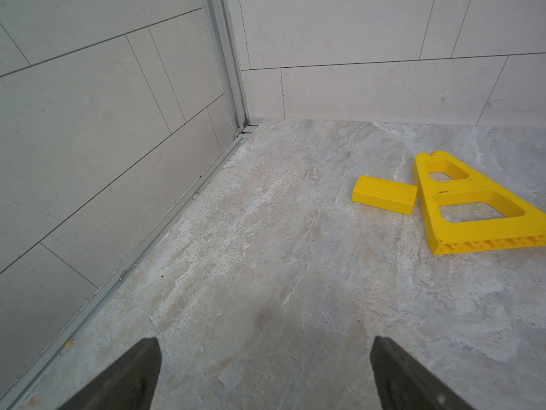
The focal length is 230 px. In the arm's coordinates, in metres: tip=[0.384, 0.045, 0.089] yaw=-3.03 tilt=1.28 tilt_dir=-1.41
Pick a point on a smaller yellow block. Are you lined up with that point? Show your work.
Smaller yellow block: pixel (390, 195)
Spot straight below the gripper: (285, 392)
Error right in the picture ~ 0.118 m
Error up in the picture ~ 0.149 m
Picture right, in the arm's axes = (cos(yaw), sin(yaw)) = (cos(-3.03), sin(-3.03)) = (-0.994, -0.111)
Picture up, in the arm's axes = (-sin(yaw), cos(yaw)) = (0.111, -0.994)
Move = error right * picture right + error up * picture up = 0.118 * (-0.994, -0.111) + 0.149 * (0.111, -0.994) = (-0.101, -0.161) m
Goal = tip + move = (0.384, 0.045) + (-0.101, -0.161) = (0.283, -0.116) m
Distance to move = sqrt((-0.101)**2 + (-0.161)**2) = 0.190 m
Lined up (within 0.02 m)? 0.190 >= 0.02, so no
